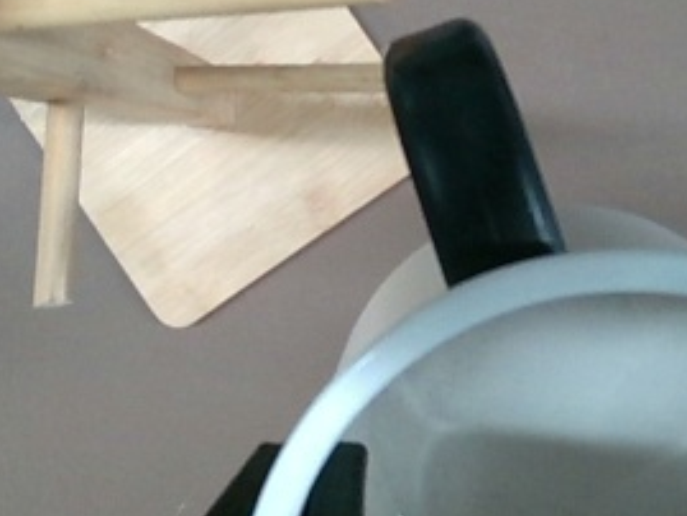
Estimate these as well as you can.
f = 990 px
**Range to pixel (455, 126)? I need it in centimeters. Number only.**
13.2

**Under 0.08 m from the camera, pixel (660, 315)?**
No.

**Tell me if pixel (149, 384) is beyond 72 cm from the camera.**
No.

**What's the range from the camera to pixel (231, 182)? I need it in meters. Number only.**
0.480

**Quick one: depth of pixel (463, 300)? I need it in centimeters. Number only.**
12.0

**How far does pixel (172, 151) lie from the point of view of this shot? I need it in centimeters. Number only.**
47.9

